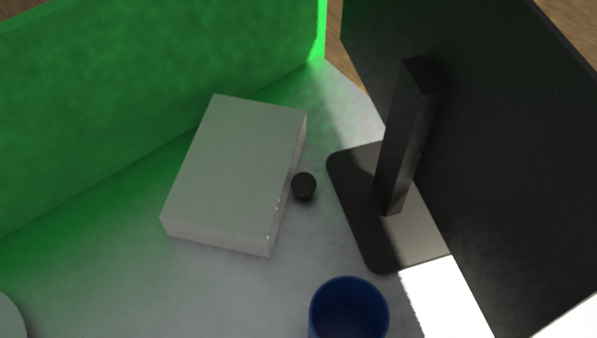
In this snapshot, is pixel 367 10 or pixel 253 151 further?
pixel 253 151

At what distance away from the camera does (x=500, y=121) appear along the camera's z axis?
0.44 meters

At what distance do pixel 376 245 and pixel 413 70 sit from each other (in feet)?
0.93

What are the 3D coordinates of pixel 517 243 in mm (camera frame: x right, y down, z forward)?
(204, 69, 460)

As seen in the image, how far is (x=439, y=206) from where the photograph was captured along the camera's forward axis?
60.6cm

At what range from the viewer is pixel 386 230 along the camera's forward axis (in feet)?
2.38

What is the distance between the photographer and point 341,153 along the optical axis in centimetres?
80.3

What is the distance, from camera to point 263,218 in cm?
68.2

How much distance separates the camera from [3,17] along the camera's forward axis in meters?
1.98

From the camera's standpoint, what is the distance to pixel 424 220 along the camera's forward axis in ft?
2.41

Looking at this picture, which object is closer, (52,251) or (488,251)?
(488,251)

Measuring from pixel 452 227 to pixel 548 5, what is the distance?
1809 millimetres

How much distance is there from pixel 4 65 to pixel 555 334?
759 mm

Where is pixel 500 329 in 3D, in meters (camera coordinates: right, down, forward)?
(0.218, 0.174, 0.534)

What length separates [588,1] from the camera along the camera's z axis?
6.637 feet

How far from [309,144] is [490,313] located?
396 millimetres

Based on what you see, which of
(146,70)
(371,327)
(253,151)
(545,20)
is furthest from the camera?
(253,151)
